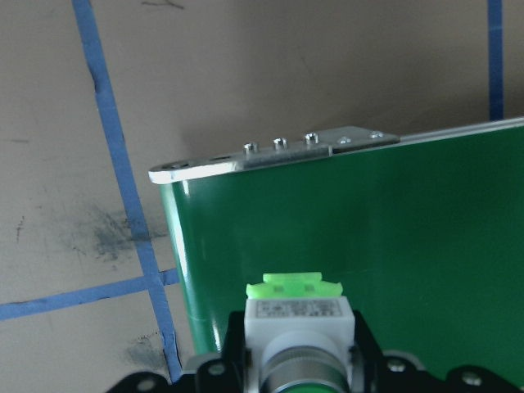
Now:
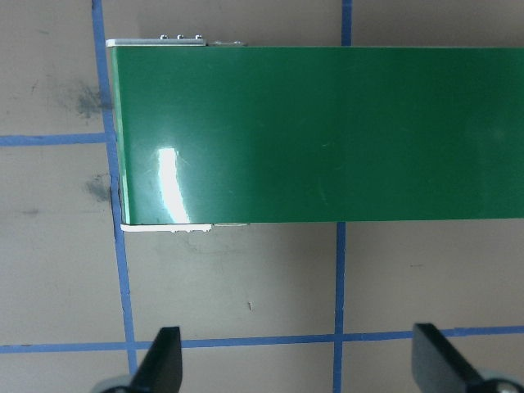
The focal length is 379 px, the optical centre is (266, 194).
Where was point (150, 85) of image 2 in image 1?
[237, 234]
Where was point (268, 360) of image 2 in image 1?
out of view
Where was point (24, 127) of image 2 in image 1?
[16, 289]
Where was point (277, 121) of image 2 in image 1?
[453, 251]
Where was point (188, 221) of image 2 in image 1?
out of view
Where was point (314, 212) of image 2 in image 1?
[512, 372]
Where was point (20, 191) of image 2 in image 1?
[26, 381]
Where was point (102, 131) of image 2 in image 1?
[140, 274]
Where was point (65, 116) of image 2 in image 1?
[79, 263]
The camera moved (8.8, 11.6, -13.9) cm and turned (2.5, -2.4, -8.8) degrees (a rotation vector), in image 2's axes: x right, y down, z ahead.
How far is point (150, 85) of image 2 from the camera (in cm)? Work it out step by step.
Match in image 1: (237, 234)
Lens distortion: small
Corrected for the turn = (237, 234) rotated by (-2.5, 2.4, 8.8) degrees = (246, 247)
Shift in y = 247 - 85 = 162 px
Pixels from centre = 247 - 194 = 53 px
Depth = (focal length · move down - pixels from centre · move ahead) / shift = (379 · 11.6 - 53 · (-13.9)) / 162 = (4396.4 - (-736.7)) / 162 = 5133.1 / 162 = 31.7 cm
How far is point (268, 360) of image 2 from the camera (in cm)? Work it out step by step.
Match in image 1: out of view, so can't triangulate
Estimated depth ≈ 44.9 cm
